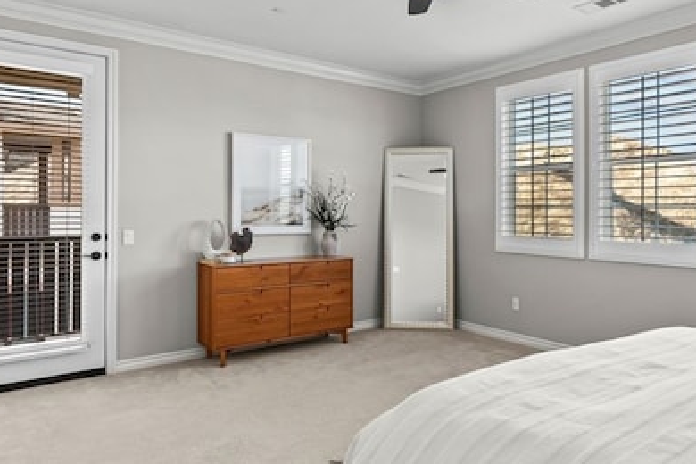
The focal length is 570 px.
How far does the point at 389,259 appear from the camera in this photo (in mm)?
5886

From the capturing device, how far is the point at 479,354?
476 centimetres

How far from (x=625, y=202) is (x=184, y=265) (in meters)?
3.58

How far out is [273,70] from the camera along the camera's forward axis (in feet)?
17.4

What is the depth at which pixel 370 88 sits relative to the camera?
588 cm

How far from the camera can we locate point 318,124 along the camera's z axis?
557cm

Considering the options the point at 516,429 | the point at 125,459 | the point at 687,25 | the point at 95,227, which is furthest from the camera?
the point at 95,227

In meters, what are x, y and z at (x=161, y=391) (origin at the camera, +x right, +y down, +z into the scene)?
(-1.22, 1.07, 4.17)

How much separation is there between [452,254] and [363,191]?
1110 mm

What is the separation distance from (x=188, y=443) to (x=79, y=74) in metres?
2.82

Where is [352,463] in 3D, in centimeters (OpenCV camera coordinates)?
(2, 70, 181)

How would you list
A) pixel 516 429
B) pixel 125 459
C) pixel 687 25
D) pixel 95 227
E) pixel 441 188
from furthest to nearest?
pixel 441 188 → pixel 95 227 → pixel 687 25 → pixel 125 459 → pixel 516 429

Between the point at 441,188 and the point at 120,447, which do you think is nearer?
the point at 120,447

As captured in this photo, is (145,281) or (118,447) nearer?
(118,447)

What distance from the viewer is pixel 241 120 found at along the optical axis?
516 cm

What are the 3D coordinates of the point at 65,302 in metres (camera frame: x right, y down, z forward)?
(-1.99, 0.49, 4.51)

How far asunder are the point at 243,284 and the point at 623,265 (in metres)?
3.00

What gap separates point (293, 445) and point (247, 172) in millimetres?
2697

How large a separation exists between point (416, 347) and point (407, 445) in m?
3.50

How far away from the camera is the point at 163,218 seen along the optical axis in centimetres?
485

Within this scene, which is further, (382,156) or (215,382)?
(382,156)

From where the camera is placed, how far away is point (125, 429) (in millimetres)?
3498

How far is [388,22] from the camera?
13.8 feet
